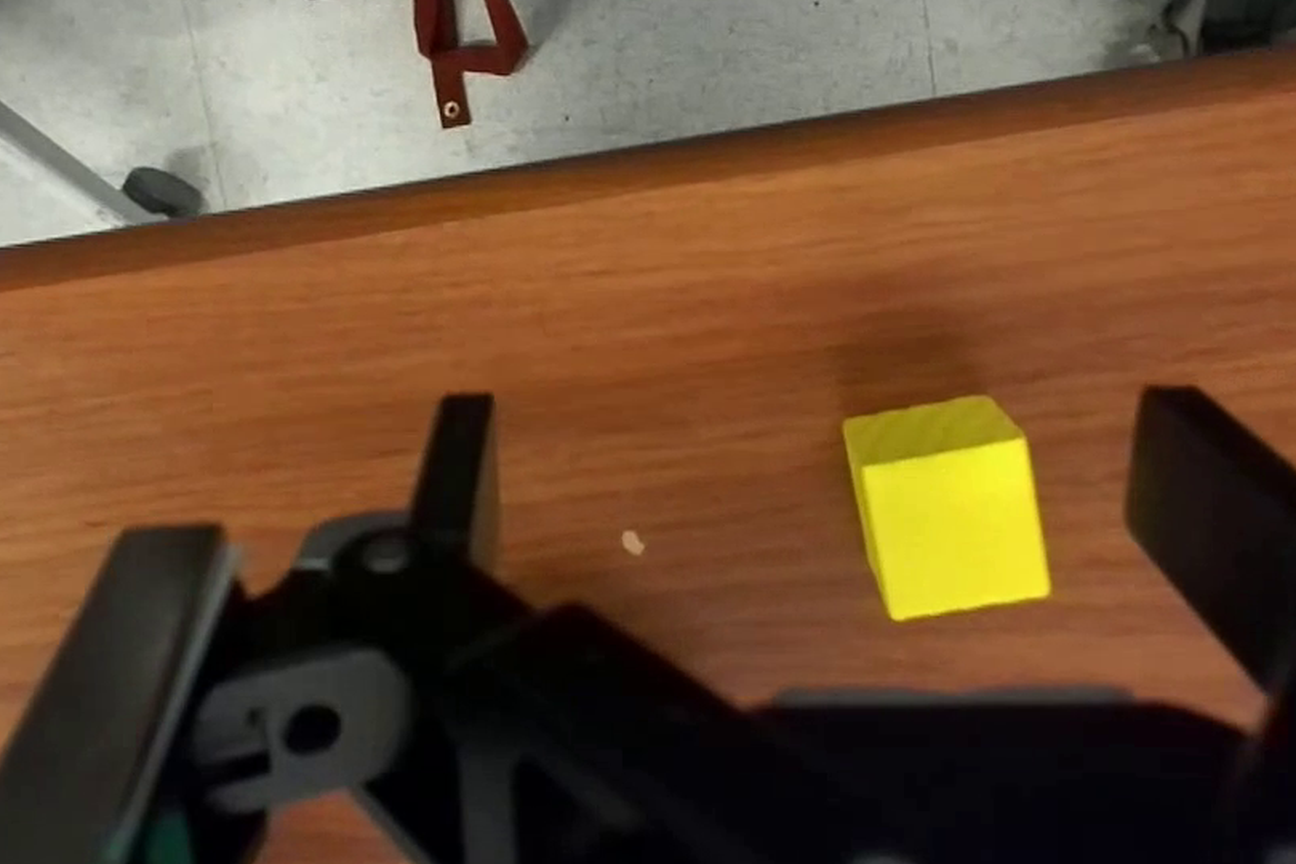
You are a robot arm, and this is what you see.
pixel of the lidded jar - not in view
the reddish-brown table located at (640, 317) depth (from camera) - 23.7 cm
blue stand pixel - no blue stand in this image
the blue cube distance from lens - no blue cube in view
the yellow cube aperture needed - 3.1 cm
